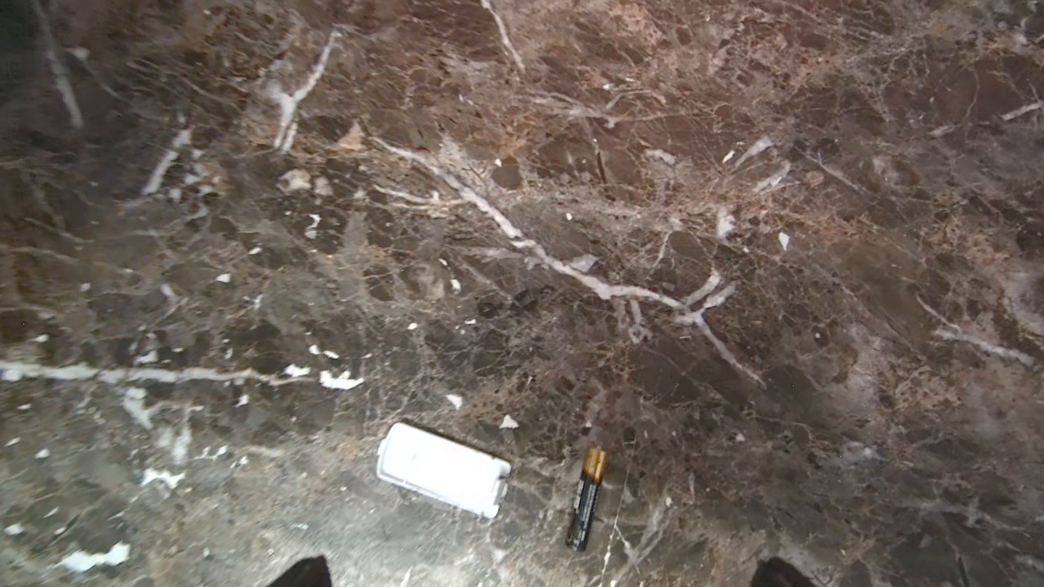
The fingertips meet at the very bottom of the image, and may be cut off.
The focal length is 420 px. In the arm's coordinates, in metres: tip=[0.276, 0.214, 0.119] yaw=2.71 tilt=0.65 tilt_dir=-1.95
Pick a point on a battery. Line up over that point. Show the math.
Battery: pixel (595, 461)
Where the gripper would land: (542, 497)
Gap right in the image ≈ 0.025 m
Gap up in the image ≈ 0.016 m
Image right, in the arm's axes = (cos(yaw), sin(yaw)) = (cos(2.71), sin(2.71)) = (-0.908, 0.418)
Image up, in the arm's axes = (-sin(yaw), cos(yaw)) = (-0.418, -0.908)
Move = gap right × image right + gap up × image up = 0.025 × (-0.908, 0.418) + 0.016 × (-0.418, -0.908) = (-0.029, -0.004) m
New position = tip + move = (0.276, 0.214) + (-0.029, -0.004) = (0.247, 0.210) m
Distance to move = √((-0.029)² + (-0.004)²) = 0.029 m
Lined up to begin with (within 0.02 m)? 0.029 ≥ 0.02, so no
